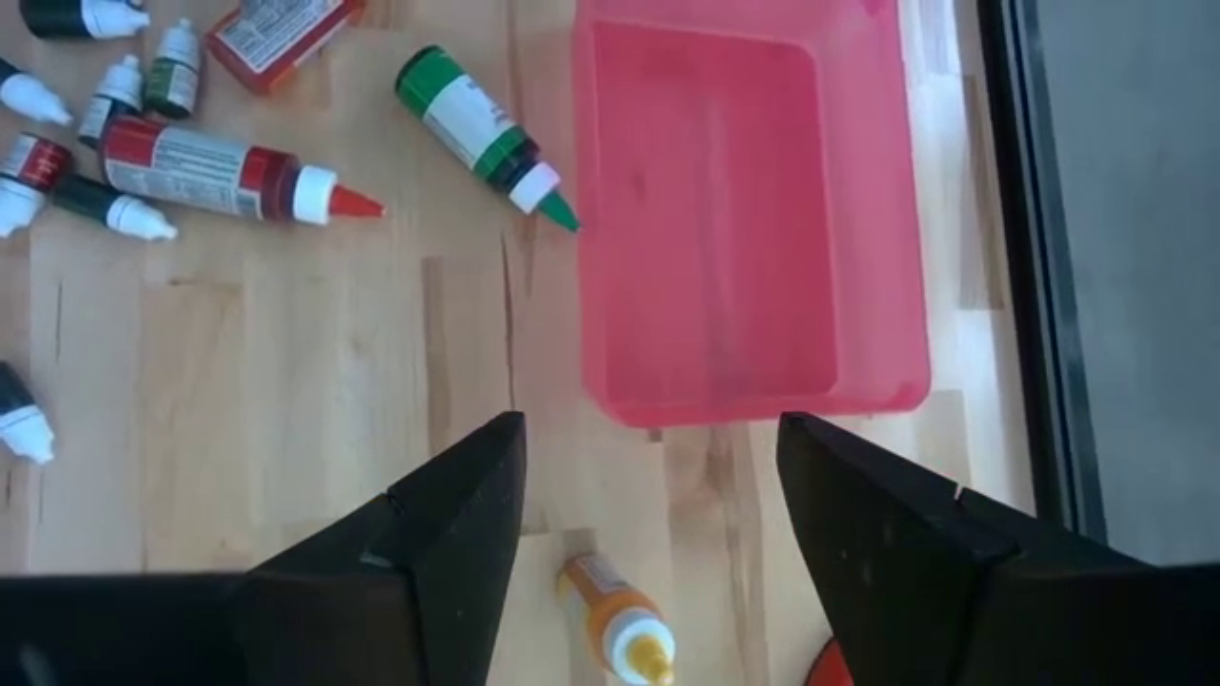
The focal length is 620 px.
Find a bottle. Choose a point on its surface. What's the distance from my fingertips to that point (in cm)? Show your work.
Where the fingertips would meet: at (667, 450), depth ≈ 10.9 cm
Bottle: at (477, 130), depth ≈ 31.8 cm
Forward = object depth - fingertip depth = 31.8 - 10.9 = 20.9 cm
Right of the fingertips ≈ -7.7 cm
Down from the fingertips ≈ -12.8 cm
Total distance = √(forward² + right² + down²) = √(20.9² + (-7.7)² + (-12.8)²) = 25.7 cm
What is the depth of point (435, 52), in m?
0.32
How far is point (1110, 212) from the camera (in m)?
1.59
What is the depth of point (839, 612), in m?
0.09
